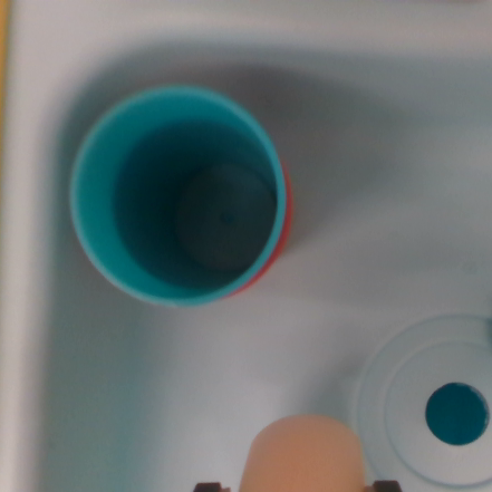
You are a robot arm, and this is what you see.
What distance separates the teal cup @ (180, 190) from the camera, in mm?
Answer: 181 millimeters
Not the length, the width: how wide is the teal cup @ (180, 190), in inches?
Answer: 1.6 inches
